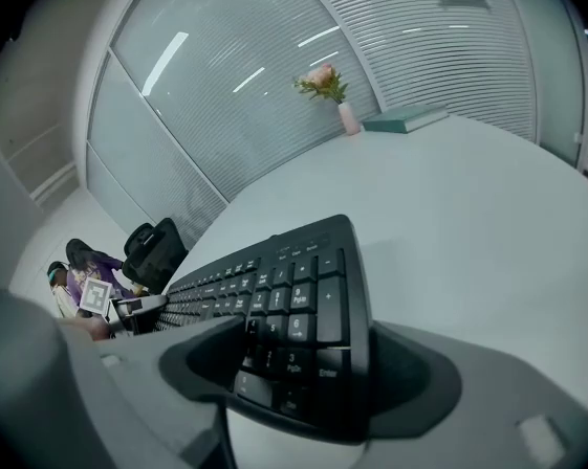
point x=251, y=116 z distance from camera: 71.4 cm
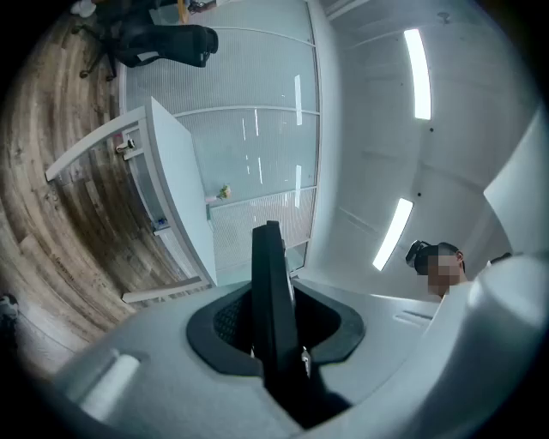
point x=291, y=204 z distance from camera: 203.2 cm
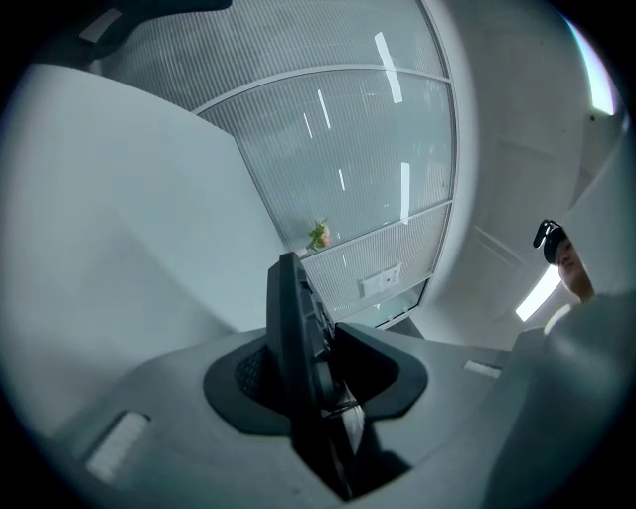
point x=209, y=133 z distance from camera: 31.0 cm
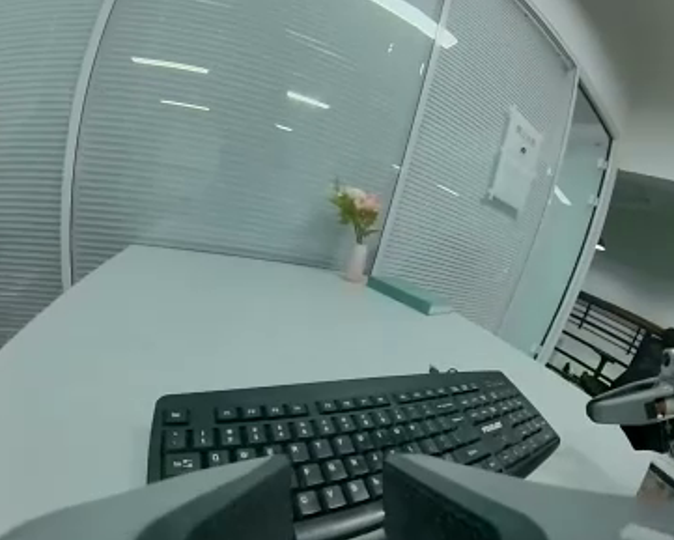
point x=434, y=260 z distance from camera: 130.3 cm
